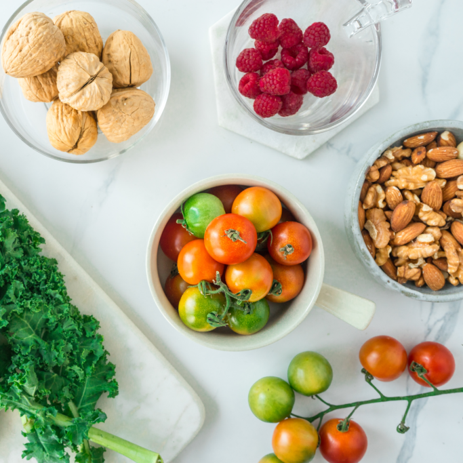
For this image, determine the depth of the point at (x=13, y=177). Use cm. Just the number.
36.4
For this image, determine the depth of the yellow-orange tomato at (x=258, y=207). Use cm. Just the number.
29.5
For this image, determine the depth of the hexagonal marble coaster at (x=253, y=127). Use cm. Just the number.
35.7
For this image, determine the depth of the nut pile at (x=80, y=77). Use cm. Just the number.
29.7
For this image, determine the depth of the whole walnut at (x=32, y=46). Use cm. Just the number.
29.7
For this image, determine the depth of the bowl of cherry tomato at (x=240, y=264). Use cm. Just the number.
29.3
